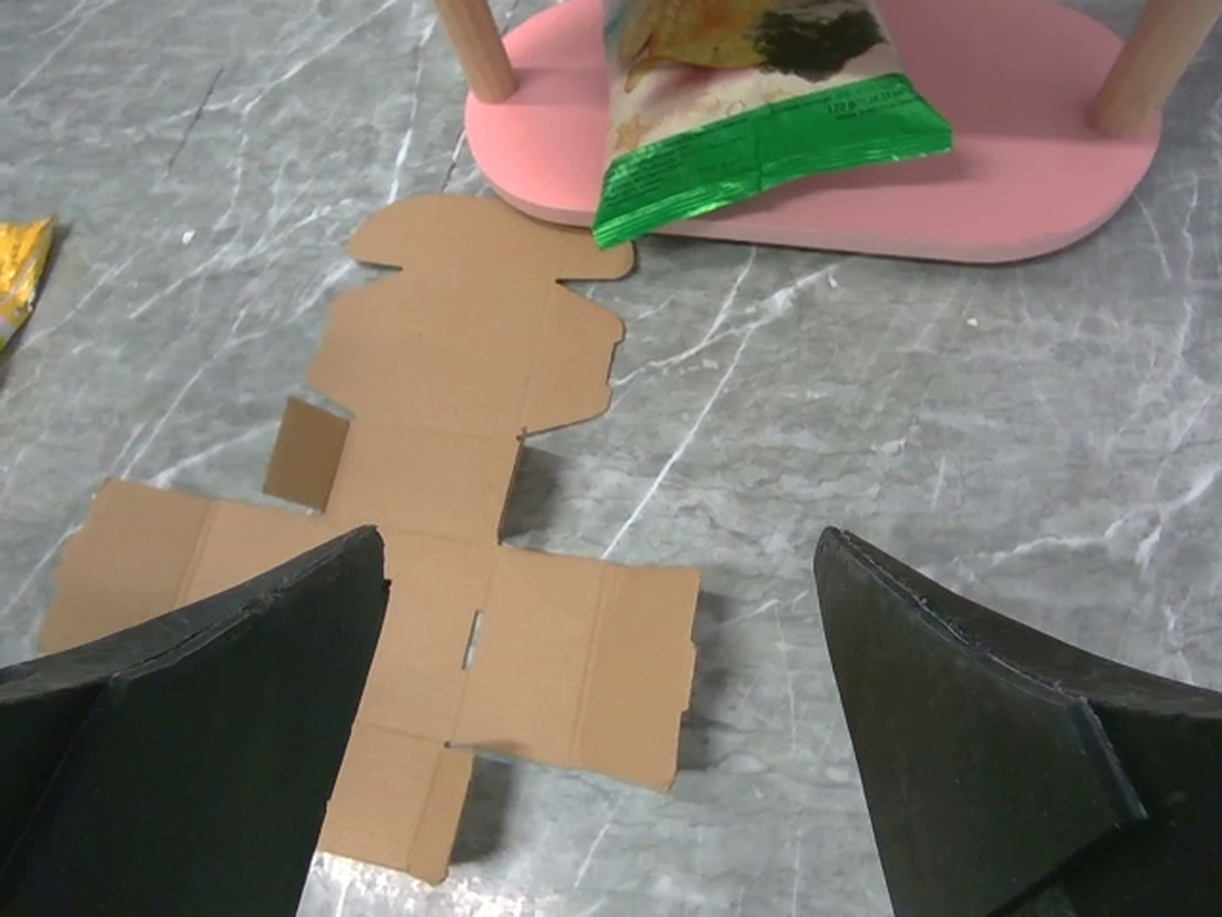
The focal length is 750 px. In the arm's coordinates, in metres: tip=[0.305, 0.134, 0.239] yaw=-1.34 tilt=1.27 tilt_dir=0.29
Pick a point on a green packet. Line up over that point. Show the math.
Green packet: at (739, 96)
Spot straight below the gripper: (699, 661)
Offset right in the image ≈ 0.034 m
Offset up in the image ≈ 0.256 m
Image right, in the arm's axes = (cos(yaw), sin(yaw)) = (cos(-1.34), sin(-1.34)) = (0.229, -0.973)
Image up, in the arm's axes = (-sin(yaw), cos(yaw)) = (0.973, 0.229)
Move = offset right × image right + offset up × image up = 0.034 × (0.229, -0.973) + 0.256 × (0.973, 0.229) = (0.257, 0.026) m
Goal = tip + move = (0.305, 0.134) + (0.257, 0.026) = (0.562, 0.160) m
Distance to move = √(0.257² + 0.026²) = 0.258 m
Lined up before moving (within 0.02 m)? 0.258 ≥ 0.02, so no
